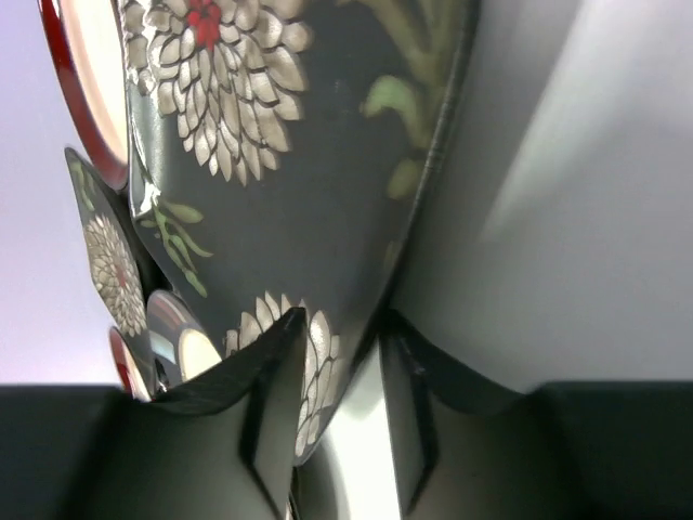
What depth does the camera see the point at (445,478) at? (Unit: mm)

82 millimetres

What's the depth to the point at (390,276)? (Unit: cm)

13.2 centimetres

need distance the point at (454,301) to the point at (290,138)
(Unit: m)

0.082 metres

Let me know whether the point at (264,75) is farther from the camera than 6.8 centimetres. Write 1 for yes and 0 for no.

1

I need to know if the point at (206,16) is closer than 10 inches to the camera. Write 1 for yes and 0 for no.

1

